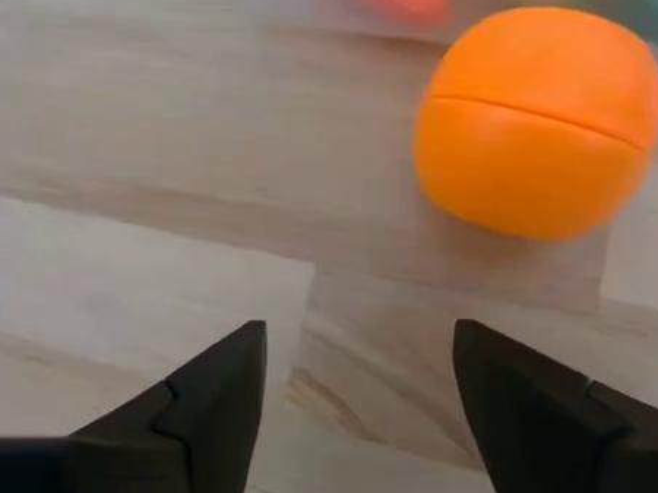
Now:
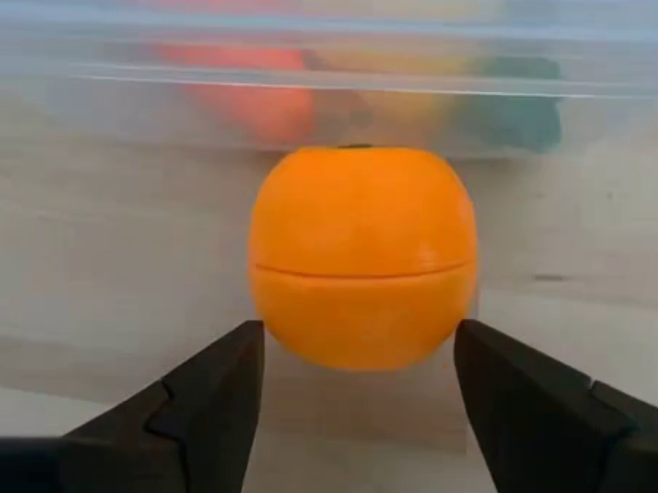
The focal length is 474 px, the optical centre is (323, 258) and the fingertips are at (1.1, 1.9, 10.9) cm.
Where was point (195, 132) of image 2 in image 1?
[352, 16]
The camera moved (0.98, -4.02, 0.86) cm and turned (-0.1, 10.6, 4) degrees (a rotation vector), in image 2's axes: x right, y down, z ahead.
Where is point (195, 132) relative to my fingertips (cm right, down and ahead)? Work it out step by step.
Match in image 1: (352, 16)
Lens distortion: small
Without the rotation = (352, 16) rotated by (0.1, -10.6, -4) degrees = (247, 14)
Shift in y = 14 − 132 = -118 px
Pixels from centre = 14 − 258 = -244 px
Depth = (focal length × move down − pixels from centre × move ahead) / shift = (474 × (-4.02) − (-244) × 0.86) / (-118) = (-1905.48 − (-209.84)) / (-118) = -1695.64 / (-118) = 14.4 cm
Right of the camera = (x − centre x) × depth / focal length = (195 − 323) × 14.4 / 474 = -3.9 cm
Down from the camera = (y − centre y) × depth / focal length = (132 − 258) × 14.4 / 474 = -3.8 cm
Offset = (right, down, depth) − fingertips = (-3.9, -3.8, 14.4) − (1.1, 1.9, 10.9) = (-5.0, -5.7, 3.5) cm
Between the fingers? no
